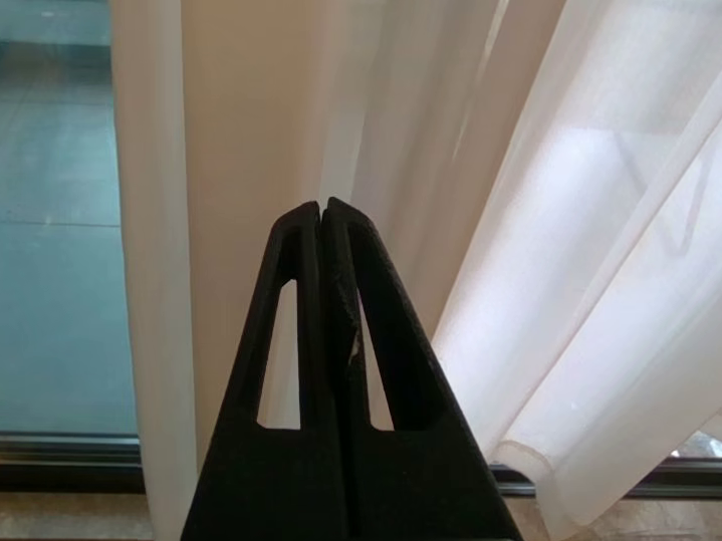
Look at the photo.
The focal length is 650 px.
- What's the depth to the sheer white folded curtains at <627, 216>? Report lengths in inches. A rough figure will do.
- 26 inches
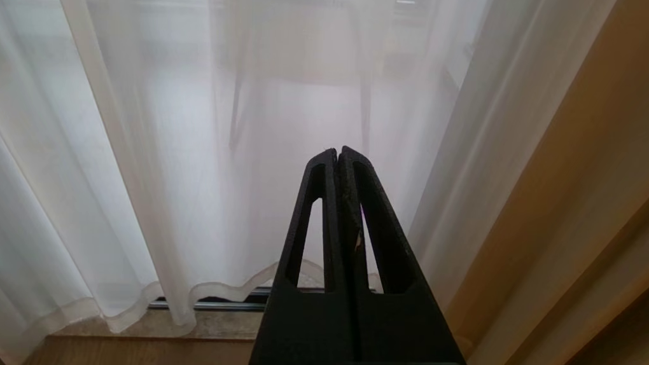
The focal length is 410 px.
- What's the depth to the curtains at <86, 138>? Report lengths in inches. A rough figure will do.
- 28 inches
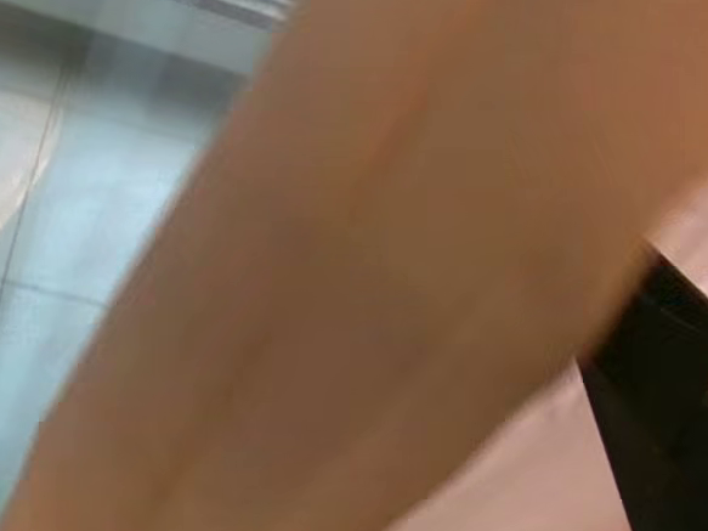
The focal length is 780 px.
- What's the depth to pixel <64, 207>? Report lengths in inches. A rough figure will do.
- 62 inches
